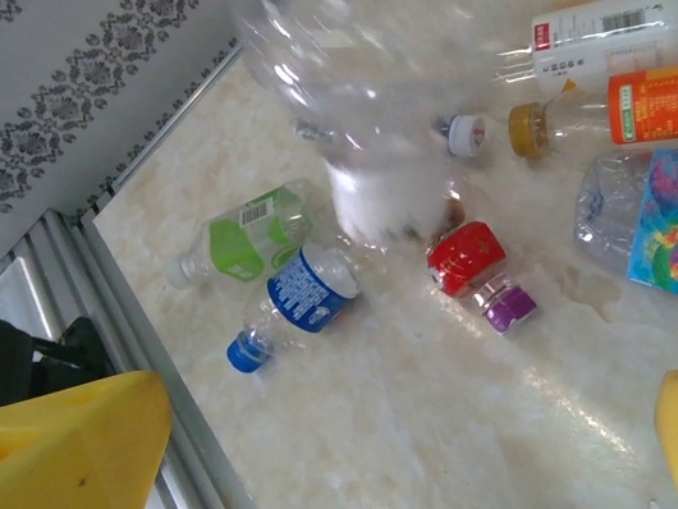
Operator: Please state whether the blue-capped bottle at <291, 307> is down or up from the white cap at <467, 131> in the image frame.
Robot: Down.
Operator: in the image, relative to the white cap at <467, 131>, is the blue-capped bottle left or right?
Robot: Left.
